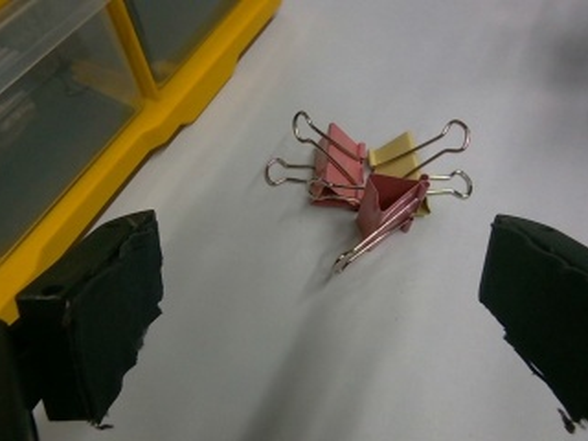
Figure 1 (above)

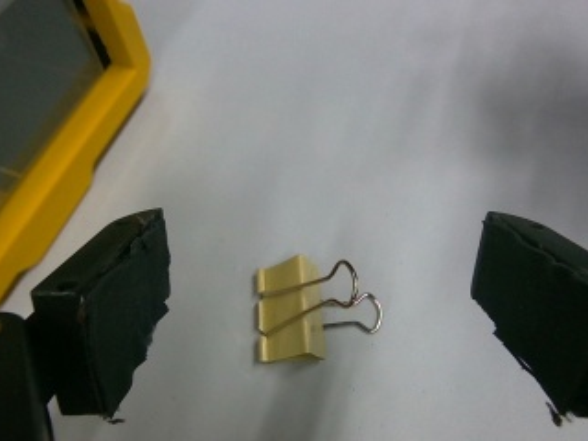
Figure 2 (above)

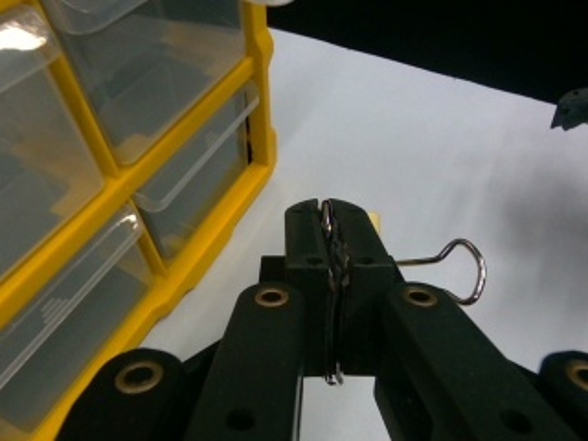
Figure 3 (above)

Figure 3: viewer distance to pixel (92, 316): 0.213 m
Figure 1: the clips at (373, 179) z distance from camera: 0.178 m
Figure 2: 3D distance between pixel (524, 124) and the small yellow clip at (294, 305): 0.174 m
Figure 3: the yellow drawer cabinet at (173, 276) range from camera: 0.263 m
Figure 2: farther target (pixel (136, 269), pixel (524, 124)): pixel (524, 124)
